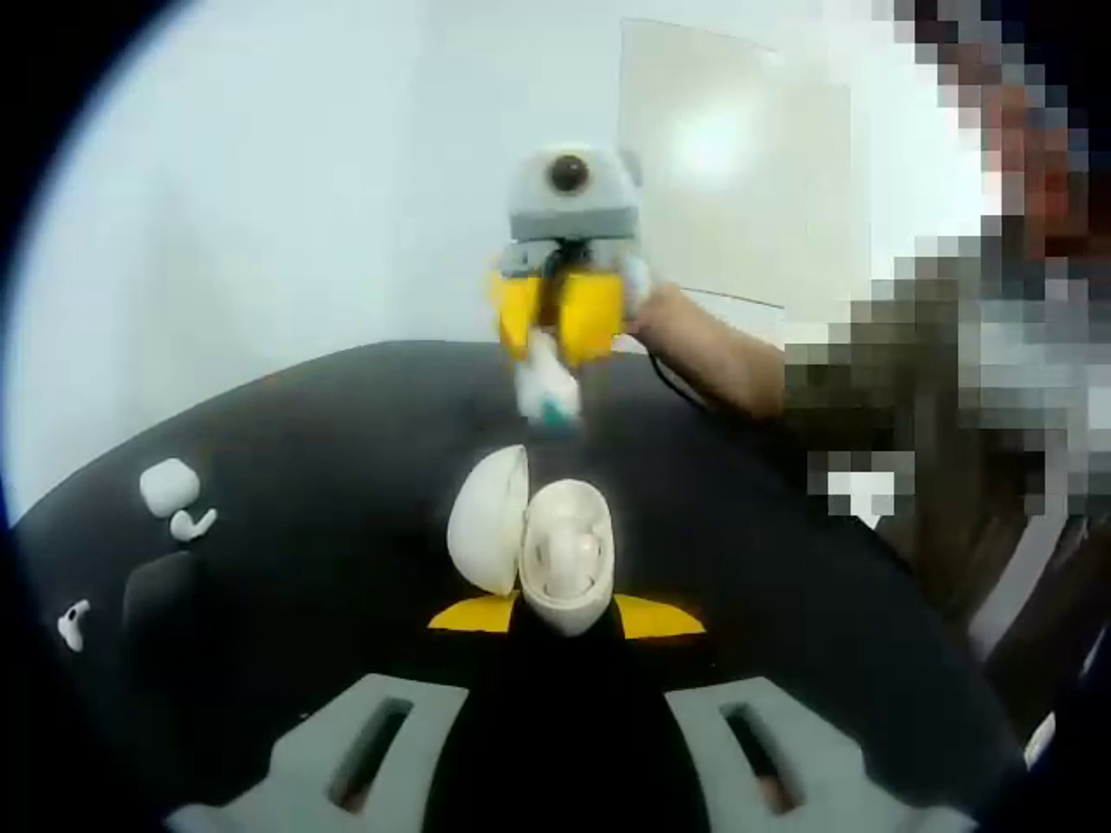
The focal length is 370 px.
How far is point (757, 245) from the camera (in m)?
0.637
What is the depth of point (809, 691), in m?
0.075
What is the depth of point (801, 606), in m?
0.113
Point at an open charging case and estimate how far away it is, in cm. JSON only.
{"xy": [565, 556], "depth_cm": 9.2}
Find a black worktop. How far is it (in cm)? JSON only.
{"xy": [313, 523], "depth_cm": 14.5}
